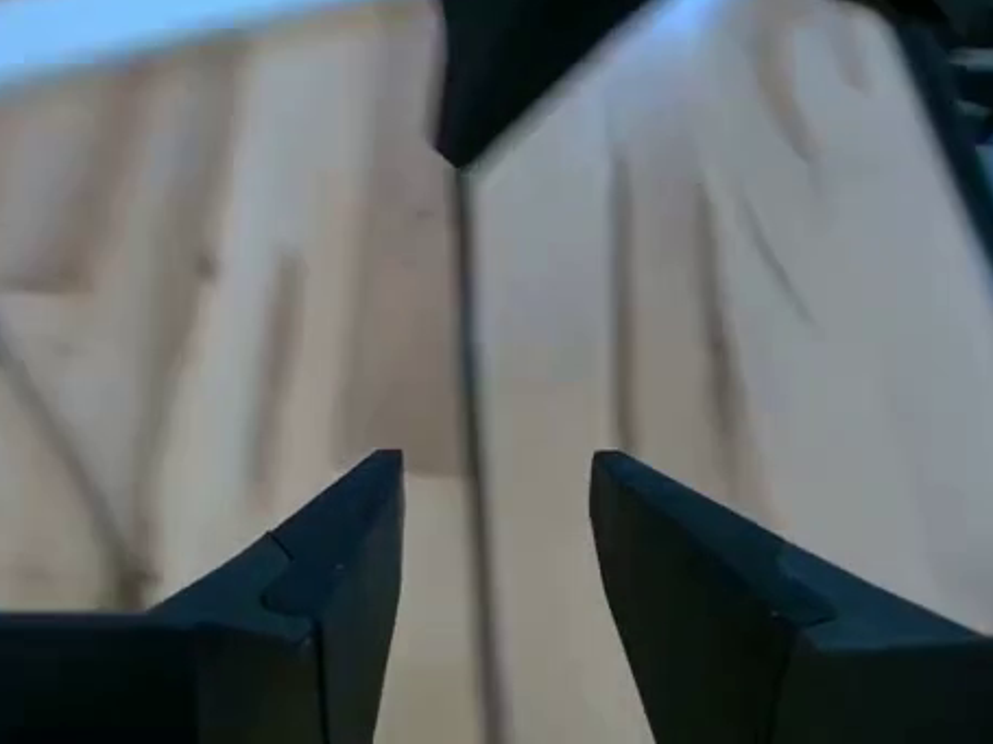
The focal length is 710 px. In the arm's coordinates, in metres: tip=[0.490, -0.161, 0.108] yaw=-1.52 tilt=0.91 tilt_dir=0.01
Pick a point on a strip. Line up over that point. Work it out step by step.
Strip: at (465, 374)
Spot straight below the gripper: (434, 624)
Gap right in the picture ~ 0.011 m
Gap up in the picture ~ 0.079 m
Picture right, in the arm's axes = (cos(yaw), sin(yaw)) = (cos(-1.52), sin(-1.52)) = (0.051, -0.999)
Picture up, in the arm's axes = (-sin(yaw), cos(yaw)) = (0.999, 0.051)
Move = gap right * picture right + gap up * picture up = 0.011 * (0.051, -0.999) + 0.079 * (0.999, 0.051) = (0.079, -0.007) m
New position = tip + move = (0.490, -0.161) + (0.079, -0.007) = (0.569, -0.168) m
Distance to move = sqrt(0.079**2 + (-0.007)**2) = 0.079 m
Lined up before the move (within 0.02 m)? 0.079 >= 0.02, so no
